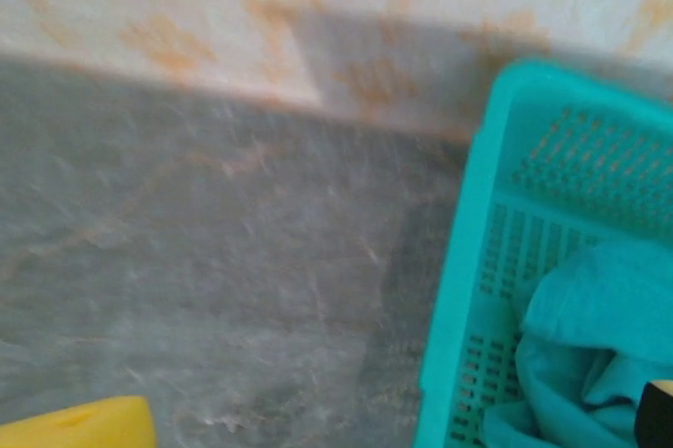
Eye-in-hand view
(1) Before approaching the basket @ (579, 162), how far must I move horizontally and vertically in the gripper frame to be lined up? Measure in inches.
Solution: 5.1 inches to the right; 1.4 inches down
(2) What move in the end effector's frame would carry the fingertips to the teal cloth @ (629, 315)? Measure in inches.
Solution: 5.0 inches to the right; 3.3 inches down; 5.8 inches forward
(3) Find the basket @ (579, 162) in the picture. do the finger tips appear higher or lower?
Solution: Lower
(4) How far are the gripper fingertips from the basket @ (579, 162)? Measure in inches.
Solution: 11.5 inches
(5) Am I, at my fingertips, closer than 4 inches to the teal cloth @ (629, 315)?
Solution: Nope
